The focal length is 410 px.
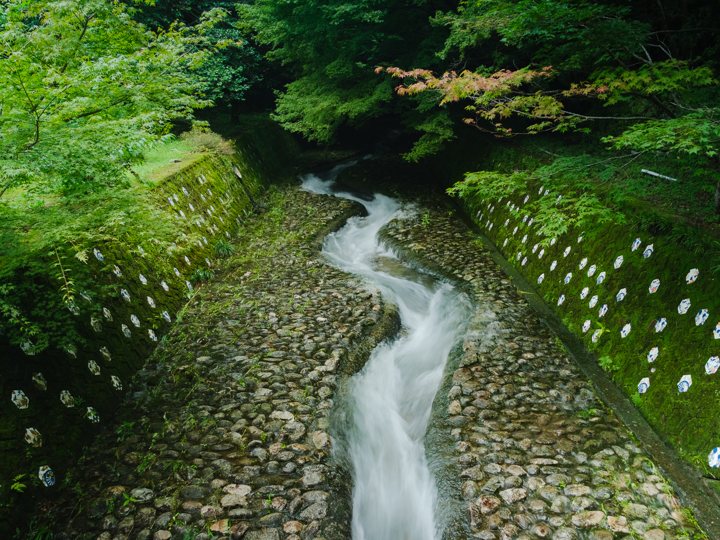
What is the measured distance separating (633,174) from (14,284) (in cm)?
1004

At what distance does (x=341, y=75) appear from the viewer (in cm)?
1389

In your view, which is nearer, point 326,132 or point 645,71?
point 645,71

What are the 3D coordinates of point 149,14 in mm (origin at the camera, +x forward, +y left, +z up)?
(16350, 8218, 10012)

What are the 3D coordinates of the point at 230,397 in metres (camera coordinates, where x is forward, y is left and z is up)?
(5.69, 1.77, -1.75)

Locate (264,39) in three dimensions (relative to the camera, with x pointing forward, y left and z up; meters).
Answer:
(14.64, 3.38, 8.22)

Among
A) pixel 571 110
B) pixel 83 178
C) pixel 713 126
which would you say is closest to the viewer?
pixel 713 126

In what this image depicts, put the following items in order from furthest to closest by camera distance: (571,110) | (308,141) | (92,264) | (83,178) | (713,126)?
(308,141) > (571,110) > (92,264) > (83,178) > (713,126)

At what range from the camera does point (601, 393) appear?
5.47 metres

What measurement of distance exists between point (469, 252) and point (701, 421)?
618 centimetres

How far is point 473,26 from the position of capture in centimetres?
683

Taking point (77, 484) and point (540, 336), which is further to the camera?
point (540, 336)

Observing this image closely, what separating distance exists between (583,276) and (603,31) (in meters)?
3.74

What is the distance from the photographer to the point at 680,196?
261 inches

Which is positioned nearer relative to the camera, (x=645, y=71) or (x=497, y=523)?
(x=497, y=523)

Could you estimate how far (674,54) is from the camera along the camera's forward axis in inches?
249

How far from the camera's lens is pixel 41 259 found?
4991 millimetres

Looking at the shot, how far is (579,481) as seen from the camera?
4.25 metres

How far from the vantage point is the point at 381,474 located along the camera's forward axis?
5.13 meters

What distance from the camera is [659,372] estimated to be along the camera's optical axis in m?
4.93

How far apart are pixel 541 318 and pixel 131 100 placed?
769cm

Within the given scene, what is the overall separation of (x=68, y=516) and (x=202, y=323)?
141 inches

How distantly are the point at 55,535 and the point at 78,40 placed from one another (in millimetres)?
6705
